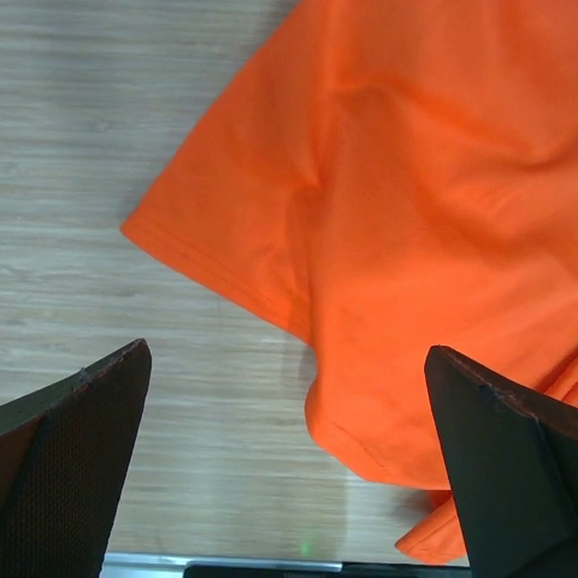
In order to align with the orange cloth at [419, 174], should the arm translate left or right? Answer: right
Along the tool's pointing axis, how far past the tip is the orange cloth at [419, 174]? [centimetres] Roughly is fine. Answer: 10
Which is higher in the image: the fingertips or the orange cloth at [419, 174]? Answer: the orange cloth at [419, 174]
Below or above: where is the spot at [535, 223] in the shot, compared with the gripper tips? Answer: above
